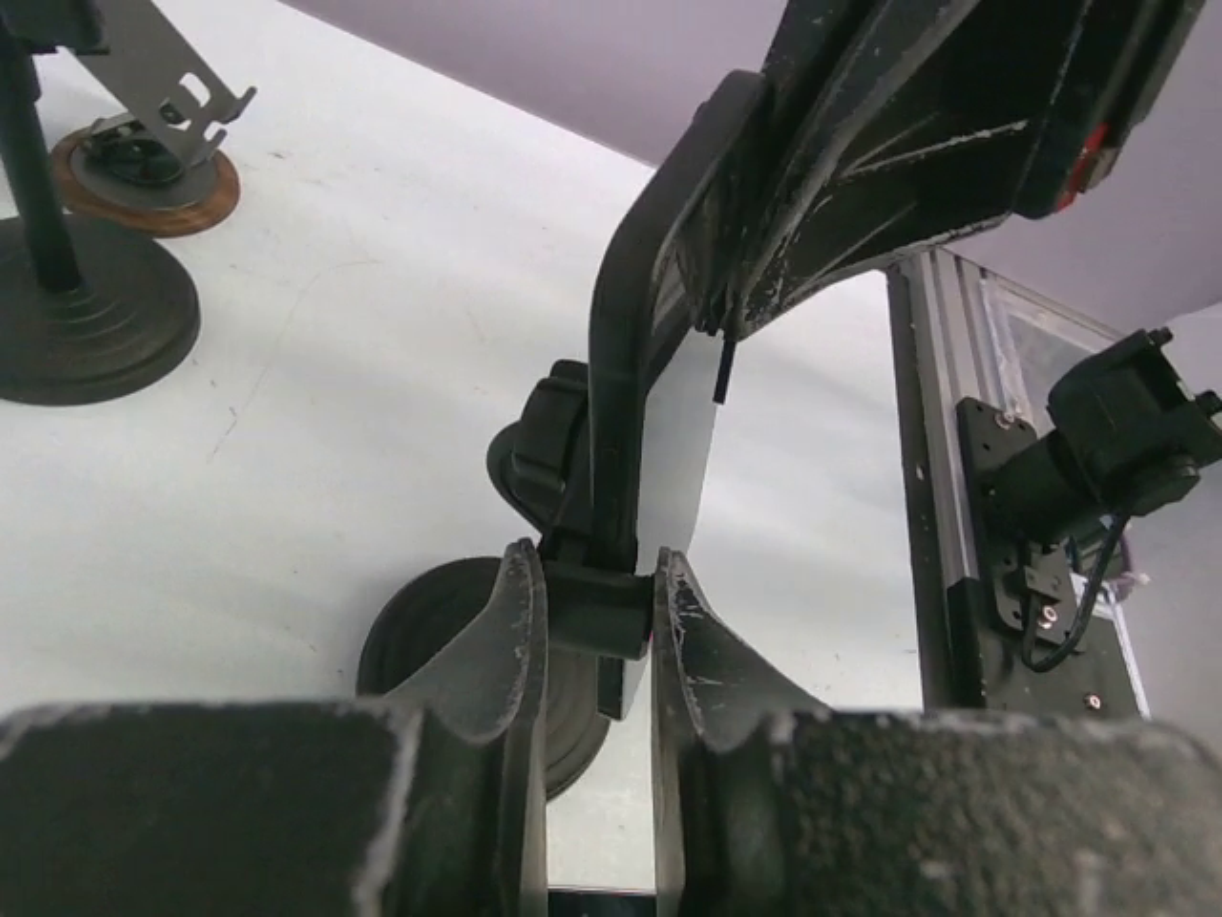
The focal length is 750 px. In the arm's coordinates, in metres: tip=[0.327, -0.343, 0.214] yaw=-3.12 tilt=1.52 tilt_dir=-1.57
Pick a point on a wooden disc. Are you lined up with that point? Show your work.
Wooden disc: pixel (184, 220)
Going straight down, the gripper lands at: (608, 553)
Offset right in the picture ≈ -0.186 m
Offset up in the picture ≈ 0.278 m
Picture right, in the arm's axes = (cos(yaw), sin(yaw)) = (cos(-3.12), sin(-3.12)) = (-1.000, -0.022)
Picture up, in the arm's axes = (-sin(yaw), cos(yaw)) = (0.022, -1.000)
Move = offset right × picture right + offset up × picture up = -0.186 × (-1.000, -0.022) + 0.278 × (0.022, -1.000) = (0.192, -0.274) m
Target = tip + move = (0.327, -0.343) + (0.192, -0.274) = (0.519, -0.617) m
Length of the move = √(0.192² + (-0.274)²) = 0.335 m
Lined up (within 0.02 m)? 0.335 ≥ 0.02, so no
